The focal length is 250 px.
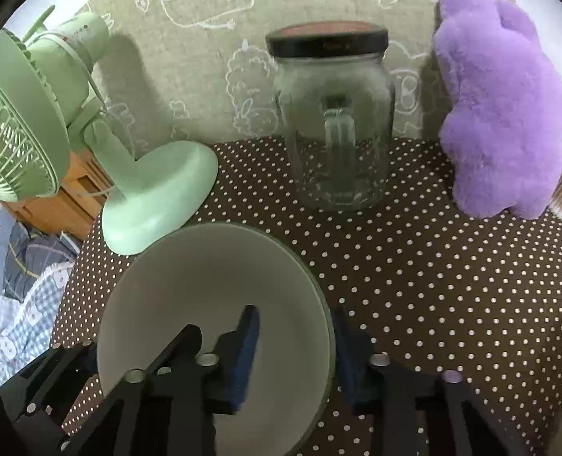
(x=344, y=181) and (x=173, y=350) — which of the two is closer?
(x=173, y=350)

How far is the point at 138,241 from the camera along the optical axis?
215mm

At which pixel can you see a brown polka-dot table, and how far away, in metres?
[452,278], 0.139 metres

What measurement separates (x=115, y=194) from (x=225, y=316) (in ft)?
0.761

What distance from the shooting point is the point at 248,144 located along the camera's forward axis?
0.900 ft

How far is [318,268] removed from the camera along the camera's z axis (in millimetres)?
167

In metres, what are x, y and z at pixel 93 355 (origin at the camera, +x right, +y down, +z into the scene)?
(-0.107, 0.068, 0.094)

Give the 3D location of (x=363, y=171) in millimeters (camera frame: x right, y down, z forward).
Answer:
(52, -36, 147)

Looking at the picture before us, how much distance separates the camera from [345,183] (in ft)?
0.515

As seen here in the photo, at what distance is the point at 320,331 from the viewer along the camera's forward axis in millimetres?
83

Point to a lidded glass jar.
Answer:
[334,131]

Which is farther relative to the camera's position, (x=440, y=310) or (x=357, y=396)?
(x=440, y=310)

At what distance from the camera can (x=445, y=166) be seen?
0.198 m

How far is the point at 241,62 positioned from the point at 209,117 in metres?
0.085

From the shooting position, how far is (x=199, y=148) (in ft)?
0.855

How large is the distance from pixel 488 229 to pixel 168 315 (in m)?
0.249

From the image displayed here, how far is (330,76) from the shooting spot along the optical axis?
0.337 feet

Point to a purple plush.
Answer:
(501, 110)

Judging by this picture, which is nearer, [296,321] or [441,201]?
[296,321]

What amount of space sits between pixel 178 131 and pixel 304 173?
0.220m
